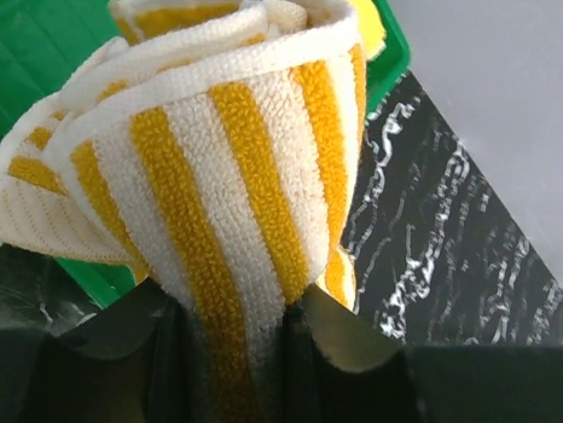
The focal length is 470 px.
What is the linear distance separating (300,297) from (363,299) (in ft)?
1.403

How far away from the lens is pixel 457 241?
24.94 inches

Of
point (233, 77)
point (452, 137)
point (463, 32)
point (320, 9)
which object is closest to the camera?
point (233, 77)

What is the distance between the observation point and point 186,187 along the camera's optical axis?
8.7 centimetres

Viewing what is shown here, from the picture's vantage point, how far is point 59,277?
0.311 m

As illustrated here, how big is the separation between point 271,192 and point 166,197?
20mm

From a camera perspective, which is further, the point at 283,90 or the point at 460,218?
the point at 460,218

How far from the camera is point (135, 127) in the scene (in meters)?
0.084

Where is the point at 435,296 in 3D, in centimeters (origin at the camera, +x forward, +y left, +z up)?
(59.9, -18.8, -10.4)

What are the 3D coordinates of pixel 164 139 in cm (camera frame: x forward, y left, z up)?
(8.4, 2.1, 1.3)

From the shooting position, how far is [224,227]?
9.0 centimetres

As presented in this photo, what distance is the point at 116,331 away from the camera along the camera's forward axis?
3.01 inches

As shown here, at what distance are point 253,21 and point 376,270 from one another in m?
0.455

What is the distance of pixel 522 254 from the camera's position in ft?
2.463

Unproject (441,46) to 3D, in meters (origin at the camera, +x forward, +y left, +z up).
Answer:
(0.528, -0.176, 0.183)

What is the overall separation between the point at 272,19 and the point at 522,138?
22.56 inches

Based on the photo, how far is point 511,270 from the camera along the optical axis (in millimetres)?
727

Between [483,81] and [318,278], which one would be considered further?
[483,81]

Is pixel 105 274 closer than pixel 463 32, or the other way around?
pixel 105 274

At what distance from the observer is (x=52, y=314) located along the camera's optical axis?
0.308 m

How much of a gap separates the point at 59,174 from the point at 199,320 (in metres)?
0.044

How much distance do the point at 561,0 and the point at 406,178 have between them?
0.225 m

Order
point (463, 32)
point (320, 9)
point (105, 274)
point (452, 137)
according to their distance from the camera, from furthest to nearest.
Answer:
point (452, 137), point (463, 32), point (105, 274), point (320, 9)
